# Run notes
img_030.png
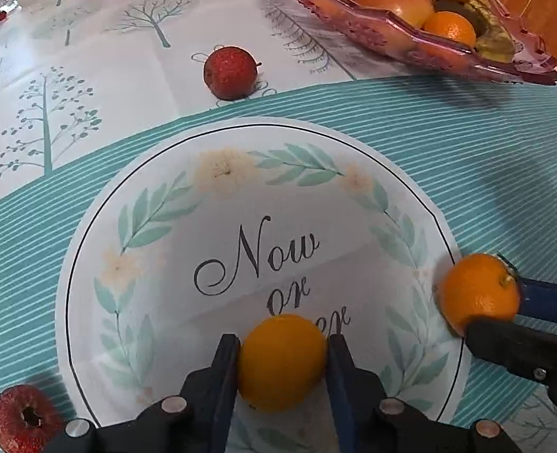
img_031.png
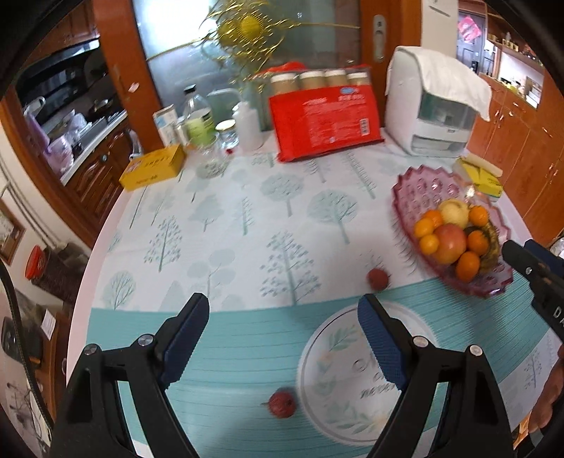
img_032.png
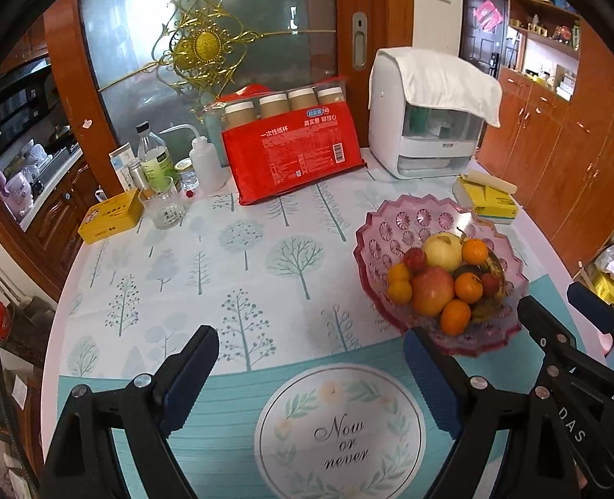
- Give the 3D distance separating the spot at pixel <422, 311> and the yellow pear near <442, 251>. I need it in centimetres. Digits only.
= 9.5
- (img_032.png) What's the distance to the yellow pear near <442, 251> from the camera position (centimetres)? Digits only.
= 33.1
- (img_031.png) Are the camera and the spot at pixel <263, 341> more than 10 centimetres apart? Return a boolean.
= True
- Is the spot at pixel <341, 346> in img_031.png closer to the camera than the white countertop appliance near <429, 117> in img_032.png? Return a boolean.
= True
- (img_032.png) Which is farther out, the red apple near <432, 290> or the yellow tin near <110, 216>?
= yellow tin
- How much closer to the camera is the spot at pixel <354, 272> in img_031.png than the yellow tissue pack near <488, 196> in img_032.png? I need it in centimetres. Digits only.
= 10.9
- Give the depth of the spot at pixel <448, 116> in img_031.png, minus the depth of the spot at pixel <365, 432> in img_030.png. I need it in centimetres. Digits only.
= 29.8
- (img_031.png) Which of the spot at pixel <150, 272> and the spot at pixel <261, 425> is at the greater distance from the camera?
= spot at pixel <150, 272>
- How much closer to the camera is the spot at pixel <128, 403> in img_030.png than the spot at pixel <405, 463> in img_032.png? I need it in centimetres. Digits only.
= 9.2
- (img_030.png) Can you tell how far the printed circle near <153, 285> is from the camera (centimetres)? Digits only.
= 13.3
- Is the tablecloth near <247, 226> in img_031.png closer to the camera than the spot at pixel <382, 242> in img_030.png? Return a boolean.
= False
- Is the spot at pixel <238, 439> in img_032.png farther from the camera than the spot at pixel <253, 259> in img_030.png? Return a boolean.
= True
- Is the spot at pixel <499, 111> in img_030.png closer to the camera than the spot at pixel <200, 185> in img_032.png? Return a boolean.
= True
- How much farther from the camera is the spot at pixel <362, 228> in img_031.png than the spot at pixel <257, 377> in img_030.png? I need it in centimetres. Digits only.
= 25.5
